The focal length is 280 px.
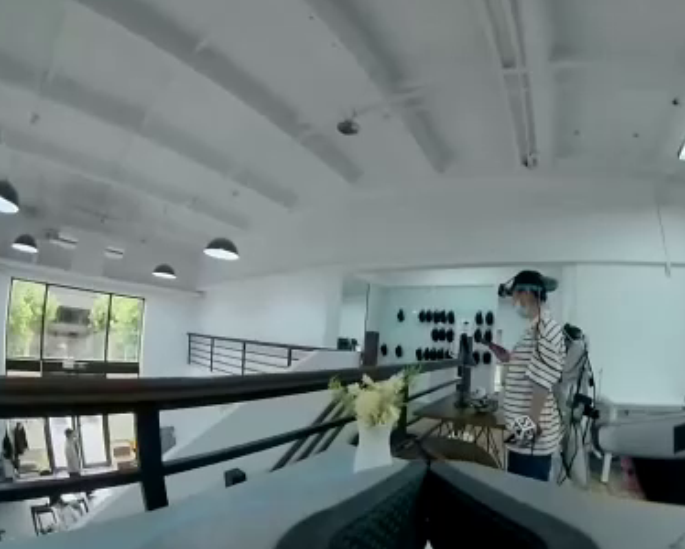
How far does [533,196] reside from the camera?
2.905m

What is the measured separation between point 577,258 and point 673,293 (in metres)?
1.163

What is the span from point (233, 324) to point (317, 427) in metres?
5.581

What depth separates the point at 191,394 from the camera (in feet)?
2.232

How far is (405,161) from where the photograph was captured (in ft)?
12.640

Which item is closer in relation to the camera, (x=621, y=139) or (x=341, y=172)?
(x=621, y=139)

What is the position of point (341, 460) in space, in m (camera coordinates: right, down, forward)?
(-0.032, 0.611, 0.803)

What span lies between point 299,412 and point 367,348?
4.585 ft

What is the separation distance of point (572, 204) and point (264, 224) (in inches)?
218.96

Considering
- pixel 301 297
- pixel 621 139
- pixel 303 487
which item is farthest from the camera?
pixel 301 297

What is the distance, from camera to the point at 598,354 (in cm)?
196.1

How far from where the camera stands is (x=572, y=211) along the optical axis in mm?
2548

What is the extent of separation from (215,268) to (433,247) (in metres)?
5.443

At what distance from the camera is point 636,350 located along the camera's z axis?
170.5cm

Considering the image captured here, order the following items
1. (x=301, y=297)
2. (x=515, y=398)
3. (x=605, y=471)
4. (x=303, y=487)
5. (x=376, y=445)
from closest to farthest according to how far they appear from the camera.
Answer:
(x=376, y=445) < (x=303, y=487) < (x=515, y=398) < (x=605, y=471) < (x=301, y=297)

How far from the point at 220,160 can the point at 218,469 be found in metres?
4.155

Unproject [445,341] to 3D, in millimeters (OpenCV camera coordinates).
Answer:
(1922, 1239, 4825)

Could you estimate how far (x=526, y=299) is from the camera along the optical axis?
118.3 cm

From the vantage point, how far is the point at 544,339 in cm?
96.6

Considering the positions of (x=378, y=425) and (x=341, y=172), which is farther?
(x=341, y=172)

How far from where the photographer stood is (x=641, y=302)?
1.805 m

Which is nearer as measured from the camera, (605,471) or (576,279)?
(605,471)

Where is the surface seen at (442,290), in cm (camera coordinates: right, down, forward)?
(193.8, 27.0, 518.9)
